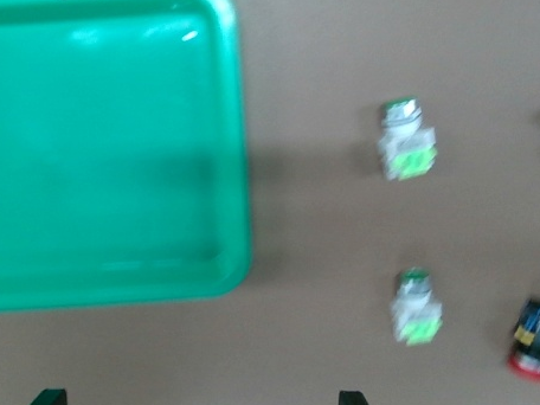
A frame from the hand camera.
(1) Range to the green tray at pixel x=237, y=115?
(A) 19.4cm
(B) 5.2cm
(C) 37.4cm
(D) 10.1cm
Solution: (C)
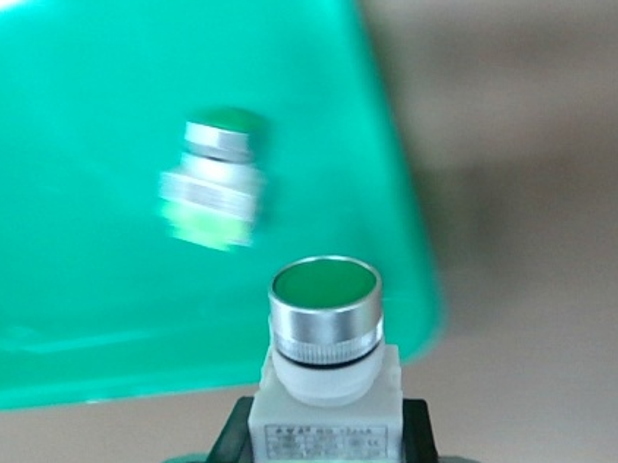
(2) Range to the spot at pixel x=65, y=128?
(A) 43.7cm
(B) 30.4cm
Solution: (B)
